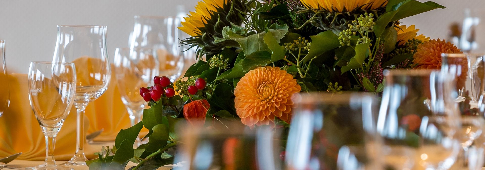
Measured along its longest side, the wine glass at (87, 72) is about 22.7 cm.
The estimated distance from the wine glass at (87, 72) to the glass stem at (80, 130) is 9.6 cm.
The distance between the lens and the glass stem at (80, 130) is 116.0 cm.
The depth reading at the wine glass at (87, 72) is 118.6 cm.
